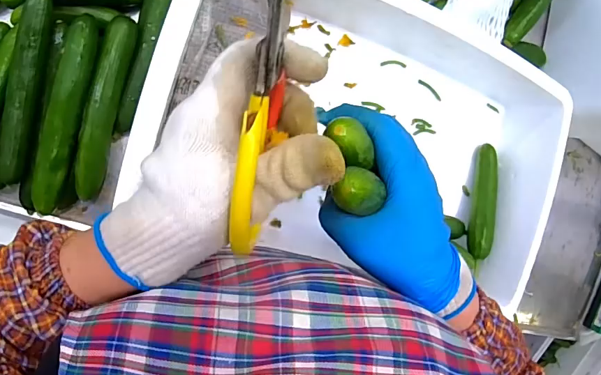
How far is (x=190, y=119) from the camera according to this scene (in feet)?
0.689

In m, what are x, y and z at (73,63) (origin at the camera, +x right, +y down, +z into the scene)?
(-0.194, -0.113, 0.327)

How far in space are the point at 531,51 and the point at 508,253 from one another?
0.914 ft

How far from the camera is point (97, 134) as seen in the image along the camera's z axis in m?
0.355

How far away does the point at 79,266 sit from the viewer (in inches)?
8.88

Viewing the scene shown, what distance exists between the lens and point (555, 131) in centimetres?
41.7

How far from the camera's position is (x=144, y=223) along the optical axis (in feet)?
0.699

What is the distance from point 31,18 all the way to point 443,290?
40.2 centimetres

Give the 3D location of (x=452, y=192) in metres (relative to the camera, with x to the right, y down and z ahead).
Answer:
(0.187, 0.004, 0.504)

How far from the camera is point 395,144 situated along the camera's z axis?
0.274 m

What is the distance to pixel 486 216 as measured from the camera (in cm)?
46.6

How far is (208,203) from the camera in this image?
20.7cm

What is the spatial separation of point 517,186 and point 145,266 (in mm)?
420

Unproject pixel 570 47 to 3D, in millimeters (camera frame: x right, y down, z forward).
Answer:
(383, -205, 495)

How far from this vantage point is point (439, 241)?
0.291 metres
